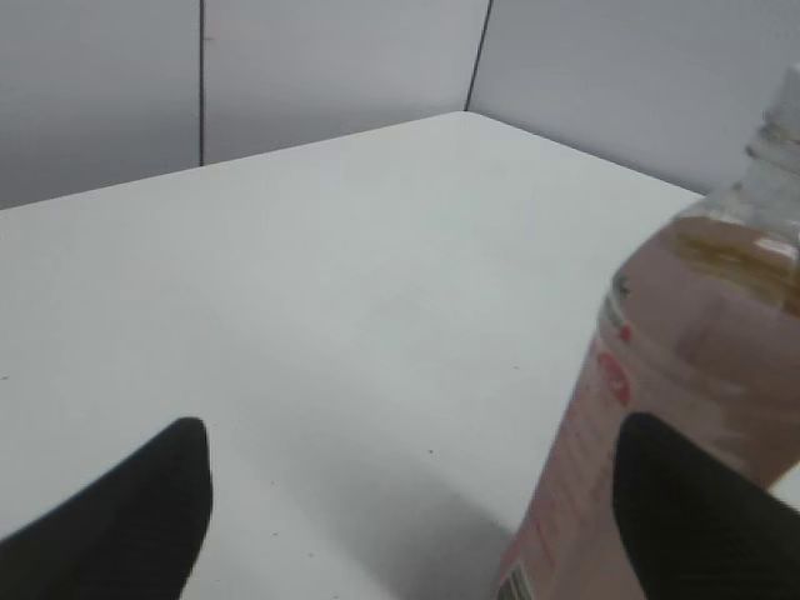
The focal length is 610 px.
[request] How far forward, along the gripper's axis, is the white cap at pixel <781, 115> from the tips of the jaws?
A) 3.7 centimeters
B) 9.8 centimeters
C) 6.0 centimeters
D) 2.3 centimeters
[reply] A)
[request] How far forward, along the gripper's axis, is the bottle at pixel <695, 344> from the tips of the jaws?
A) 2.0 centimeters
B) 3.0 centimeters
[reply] A)
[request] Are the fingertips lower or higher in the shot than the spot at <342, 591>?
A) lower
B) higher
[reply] B)
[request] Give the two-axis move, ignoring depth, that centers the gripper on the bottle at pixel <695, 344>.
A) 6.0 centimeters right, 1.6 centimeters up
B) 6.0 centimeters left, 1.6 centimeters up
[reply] A)
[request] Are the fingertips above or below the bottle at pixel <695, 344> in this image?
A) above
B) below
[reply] B)
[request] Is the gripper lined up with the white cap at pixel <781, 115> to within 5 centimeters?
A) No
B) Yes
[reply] A)
